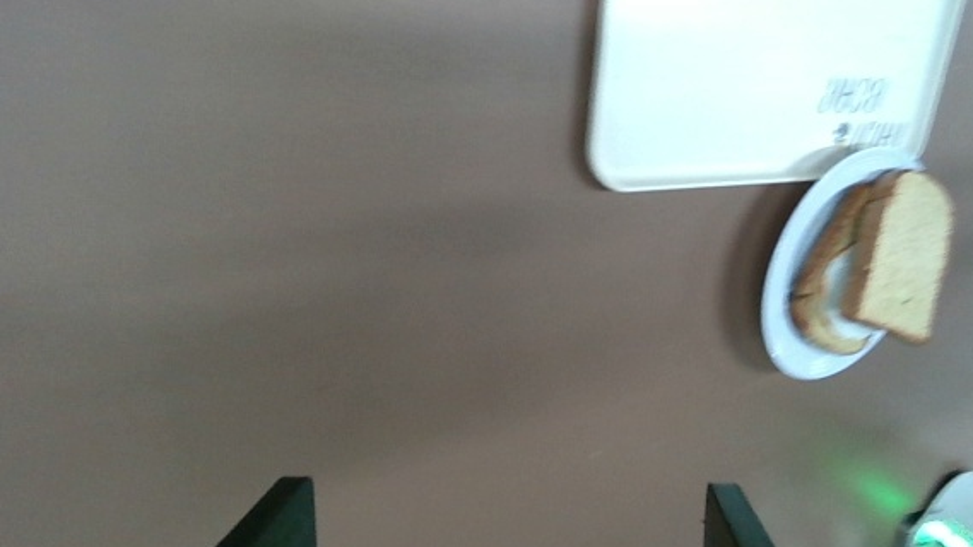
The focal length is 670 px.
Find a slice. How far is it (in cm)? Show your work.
Location: (907, 223)
Endpoints: (885, 328), (917, 172)
Span in pixels = sqrt((917 - 885)^2 + (328 - 172)^2) = 159 px
Actual span ≈ 13.7 cm
Depth = focal length * actual span / span in pixels = 670 * 13.7 / 159 = 57.7 cm
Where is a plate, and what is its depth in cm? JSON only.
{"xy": [796, 356], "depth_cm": 60.0}
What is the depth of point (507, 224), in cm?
43.4
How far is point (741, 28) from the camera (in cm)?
47.8
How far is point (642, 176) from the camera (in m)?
0.473
